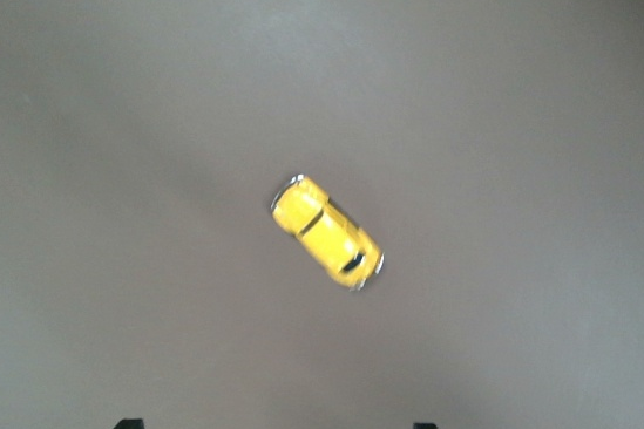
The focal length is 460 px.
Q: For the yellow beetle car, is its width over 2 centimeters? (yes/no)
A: Yes.
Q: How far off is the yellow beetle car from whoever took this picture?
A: Around 38.9 centimeters.
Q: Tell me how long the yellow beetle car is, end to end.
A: Around 11.2 centimeters.
